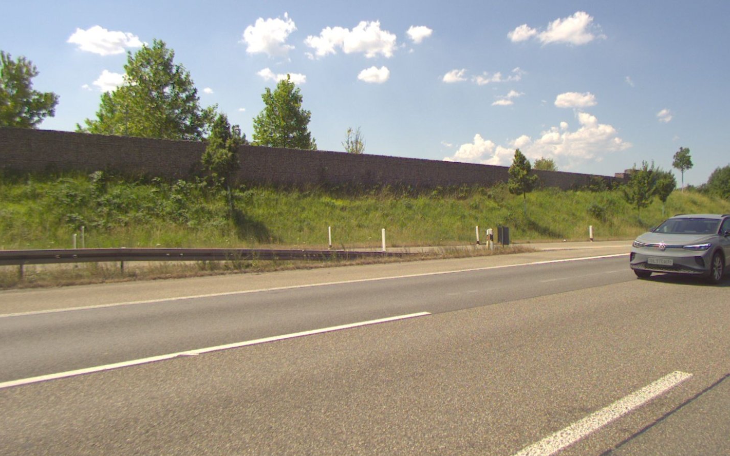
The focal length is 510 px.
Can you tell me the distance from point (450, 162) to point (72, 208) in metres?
25.9

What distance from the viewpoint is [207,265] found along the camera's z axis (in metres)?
13.5

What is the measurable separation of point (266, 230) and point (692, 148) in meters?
60.5

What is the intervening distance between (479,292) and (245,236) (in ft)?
58.1

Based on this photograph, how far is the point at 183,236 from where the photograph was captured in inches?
911

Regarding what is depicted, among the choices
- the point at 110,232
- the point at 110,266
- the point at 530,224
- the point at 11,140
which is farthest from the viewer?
the point at 530,224

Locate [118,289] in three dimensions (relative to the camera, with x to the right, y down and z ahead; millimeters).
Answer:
(-4941, 1183, 10435)

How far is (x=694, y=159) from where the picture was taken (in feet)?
207

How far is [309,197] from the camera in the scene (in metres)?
31.1

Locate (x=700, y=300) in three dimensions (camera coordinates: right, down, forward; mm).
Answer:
(6018, 1254, 9015)

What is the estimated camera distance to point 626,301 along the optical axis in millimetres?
8928

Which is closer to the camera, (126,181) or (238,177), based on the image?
(126,181)

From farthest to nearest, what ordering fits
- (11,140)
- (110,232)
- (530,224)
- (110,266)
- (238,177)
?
(530,224)
(238,177)
(11,140)
(110,232)
(110,266)

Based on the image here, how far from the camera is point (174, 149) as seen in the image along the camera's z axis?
1141 inches

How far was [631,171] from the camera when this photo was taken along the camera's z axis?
54532 millimetres

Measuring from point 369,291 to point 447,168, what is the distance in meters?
30.6

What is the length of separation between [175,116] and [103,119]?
19011 millimetres

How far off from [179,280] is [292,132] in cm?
3163

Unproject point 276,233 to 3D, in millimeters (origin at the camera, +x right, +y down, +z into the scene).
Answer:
(-4647, 287, 27039)

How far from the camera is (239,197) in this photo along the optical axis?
29.2 meters

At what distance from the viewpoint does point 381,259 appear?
1656 cm

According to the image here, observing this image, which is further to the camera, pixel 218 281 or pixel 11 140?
pixel 11 140

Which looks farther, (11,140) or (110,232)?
(11,140)
